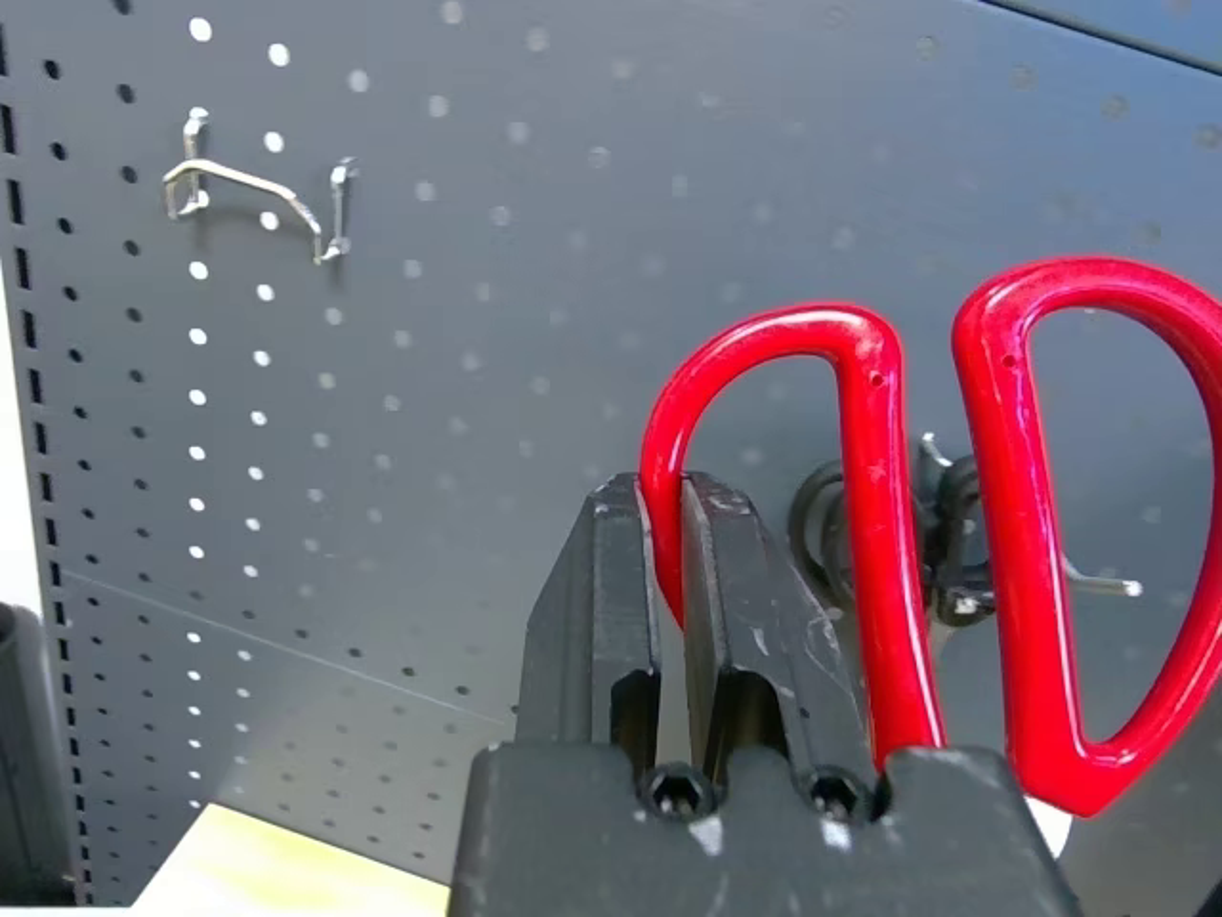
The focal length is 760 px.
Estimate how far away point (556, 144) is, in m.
0.216
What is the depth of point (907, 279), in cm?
21.5
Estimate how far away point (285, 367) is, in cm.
26.2
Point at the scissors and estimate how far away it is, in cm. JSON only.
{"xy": [1075, 772], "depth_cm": 10.8}
